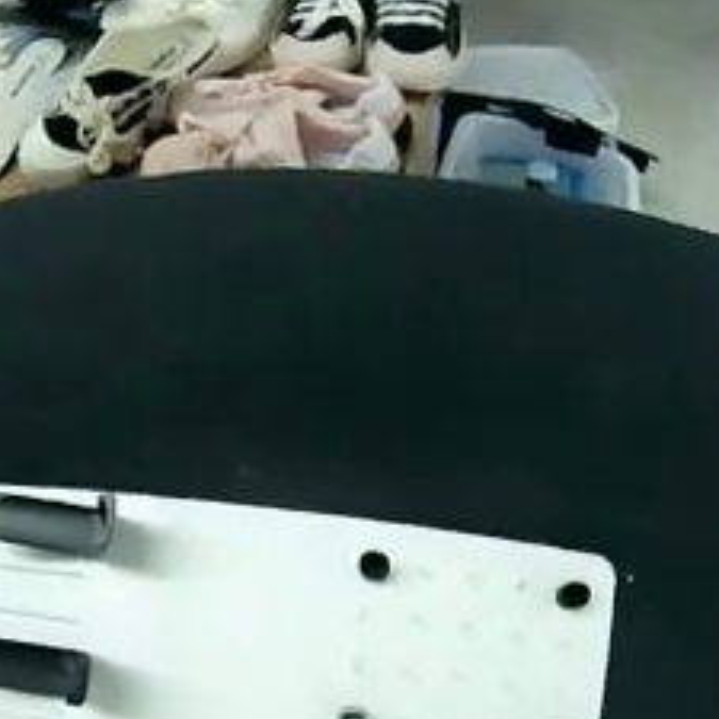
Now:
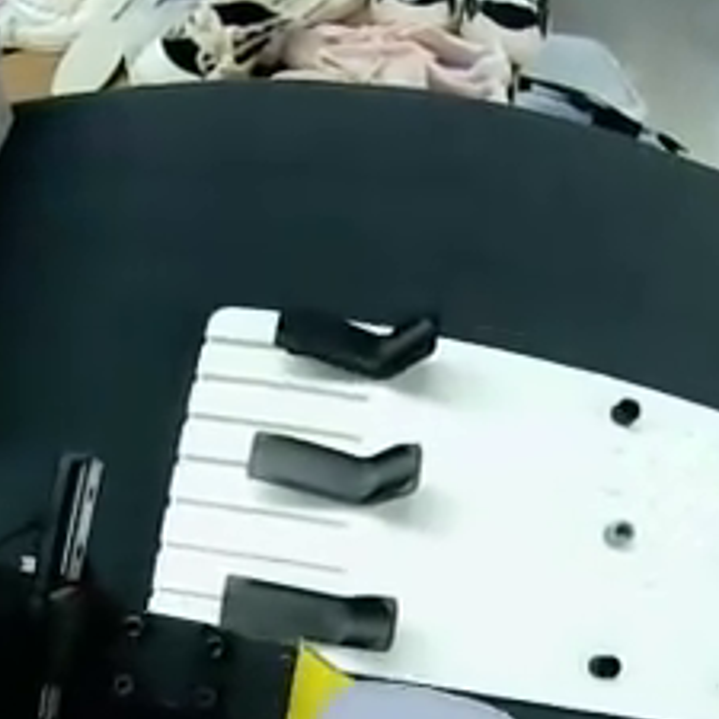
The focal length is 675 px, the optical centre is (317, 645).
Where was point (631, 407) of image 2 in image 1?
[379, 560]
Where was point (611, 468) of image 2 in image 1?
[351, 636]
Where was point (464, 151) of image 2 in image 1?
[234, 246]
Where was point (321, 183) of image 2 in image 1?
[75, 317]
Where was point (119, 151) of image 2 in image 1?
out of view
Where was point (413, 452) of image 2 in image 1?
[81, 658]
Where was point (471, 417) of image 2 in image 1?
[191, 589]
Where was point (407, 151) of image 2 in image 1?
[170, 259]
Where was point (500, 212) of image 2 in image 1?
[261, 319]
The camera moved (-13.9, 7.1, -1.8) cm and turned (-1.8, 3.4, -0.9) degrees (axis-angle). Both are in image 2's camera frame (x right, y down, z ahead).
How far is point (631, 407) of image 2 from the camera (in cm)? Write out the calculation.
Match in image 1: (379, 560)
Lens distortion: too large to triangulate
Depth: about 27.9 cm
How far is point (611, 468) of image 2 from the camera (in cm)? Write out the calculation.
Match in image 1: (351, 636)
Lens distortion: too large to triangulate
Depth: about 28.6 cm
